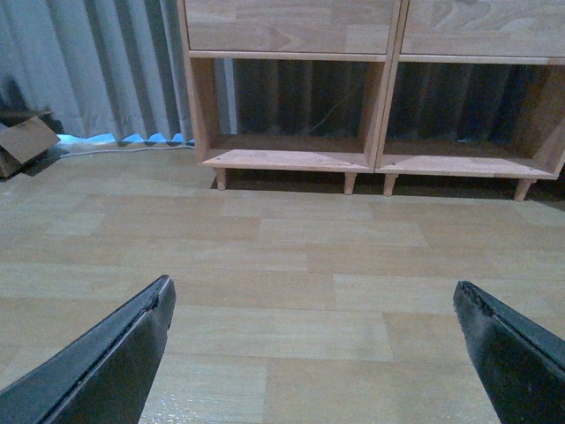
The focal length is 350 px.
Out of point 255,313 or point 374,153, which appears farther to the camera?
point 374,153

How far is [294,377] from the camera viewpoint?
660 millimetres

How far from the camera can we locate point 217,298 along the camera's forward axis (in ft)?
2.722

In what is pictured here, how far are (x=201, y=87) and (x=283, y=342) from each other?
872mm

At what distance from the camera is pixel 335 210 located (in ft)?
3.809

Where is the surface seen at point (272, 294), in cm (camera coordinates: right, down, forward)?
(-2.3, 18.5, 84.3)

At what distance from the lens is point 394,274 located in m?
0.903

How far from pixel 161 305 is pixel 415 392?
67.8 centimetres

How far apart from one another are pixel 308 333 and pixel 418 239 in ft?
1.567

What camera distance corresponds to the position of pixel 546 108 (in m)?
1.268

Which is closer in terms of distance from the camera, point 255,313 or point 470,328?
point 470,328

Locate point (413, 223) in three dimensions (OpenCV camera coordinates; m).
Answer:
(0.410, 0.021, 1.098)

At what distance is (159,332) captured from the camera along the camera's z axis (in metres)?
0.090

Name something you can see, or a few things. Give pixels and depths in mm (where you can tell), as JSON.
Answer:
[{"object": "wood-look floor", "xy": [291, 255], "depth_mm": 961}, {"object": "cardboard box", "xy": [22, 140]}]

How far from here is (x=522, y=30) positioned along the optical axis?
0.950 metres

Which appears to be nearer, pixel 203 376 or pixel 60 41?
pixel 203 376

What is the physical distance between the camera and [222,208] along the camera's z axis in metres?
1.160

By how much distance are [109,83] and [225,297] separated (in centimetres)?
123.8
